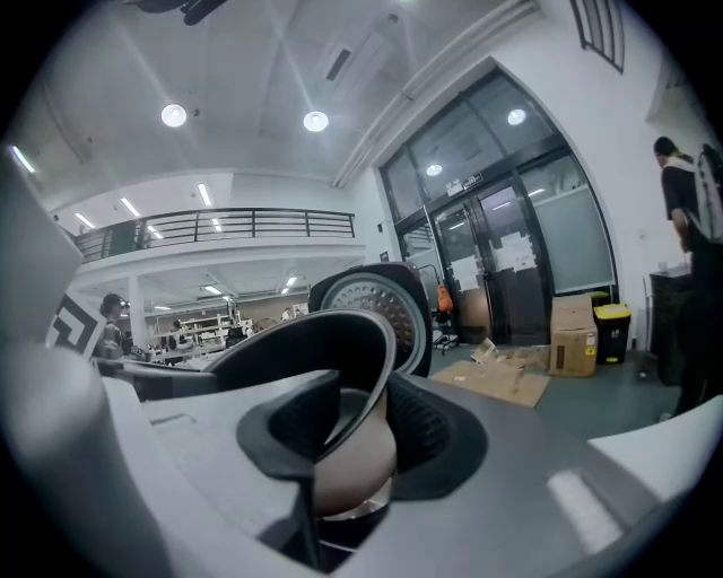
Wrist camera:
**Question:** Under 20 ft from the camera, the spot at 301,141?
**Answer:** yes

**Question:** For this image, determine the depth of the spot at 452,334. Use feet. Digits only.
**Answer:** 9.6

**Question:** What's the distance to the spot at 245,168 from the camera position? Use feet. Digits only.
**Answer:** 10.3

